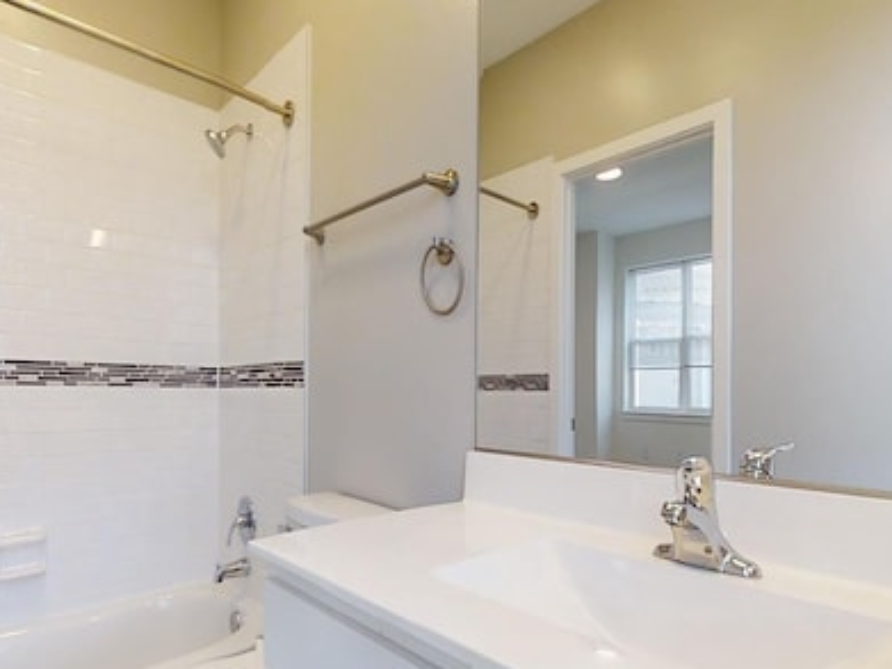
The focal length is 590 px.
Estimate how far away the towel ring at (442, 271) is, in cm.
140.0
